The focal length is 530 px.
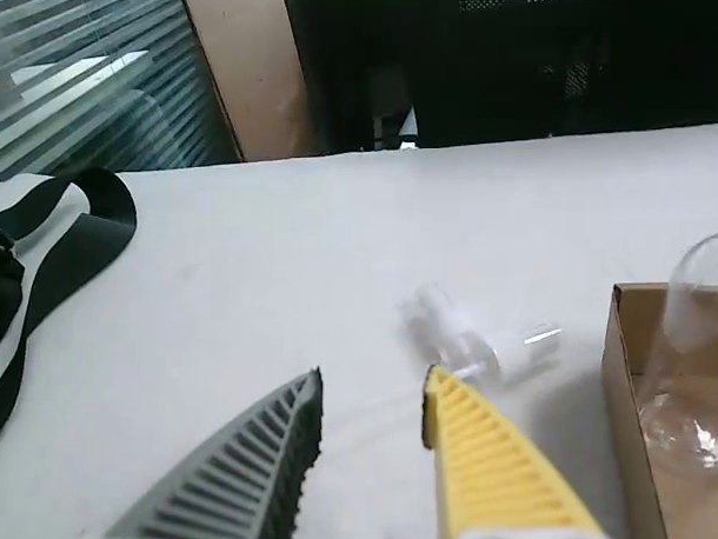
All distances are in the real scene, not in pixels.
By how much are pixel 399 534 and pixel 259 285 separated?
7.70 inches

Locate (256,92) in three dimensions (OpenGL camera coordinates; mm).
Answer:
(-233, 402, -1212)

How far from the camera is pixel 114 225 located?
0.441 meters

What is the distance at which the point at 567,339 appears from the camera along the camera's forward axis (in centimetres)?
28.0

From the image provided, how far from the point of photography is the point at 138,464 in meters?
0.268

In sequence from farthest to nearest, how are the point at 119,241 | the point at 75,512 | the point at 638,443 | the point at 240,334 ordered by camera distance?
the point at 119,241, the point at 240,334, the point at 75,512, the point at 638,443

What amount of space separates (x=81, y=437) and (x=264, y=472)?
0.241 meters

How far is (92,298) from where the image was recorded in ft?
1.264

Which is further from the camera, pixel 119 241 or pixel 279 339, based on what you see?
pixel 119 241

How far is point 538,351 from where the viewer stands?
0.267 metres

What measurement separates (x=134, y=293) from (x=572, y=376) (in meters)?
0.293

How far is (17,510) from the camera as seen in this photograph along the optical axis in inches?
10.16

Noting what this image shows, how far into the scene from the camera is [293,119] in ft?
4.372

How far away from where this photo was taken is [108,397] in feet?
1.008

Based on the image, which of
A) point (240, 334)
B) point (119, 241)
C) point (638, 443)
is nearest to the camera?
point (638, 443)

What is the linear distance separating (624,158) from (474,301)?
190 millimetres

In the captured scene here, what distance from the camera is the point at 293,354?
307mm

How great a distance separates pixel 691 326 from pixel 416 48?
0.513 metres

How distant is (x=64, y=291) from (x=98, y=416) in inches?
5.28

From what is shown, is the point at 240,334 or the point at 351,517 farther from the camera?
the point at 240,334

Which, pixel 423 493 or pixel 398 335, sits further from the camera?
pixel 398 335

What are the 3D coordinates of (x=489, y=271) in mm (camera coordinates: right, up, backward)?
(82, -1, -333)

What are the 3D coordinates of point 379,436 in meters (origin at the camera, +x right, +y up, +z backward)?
(0.010, -0.080, -0.255)
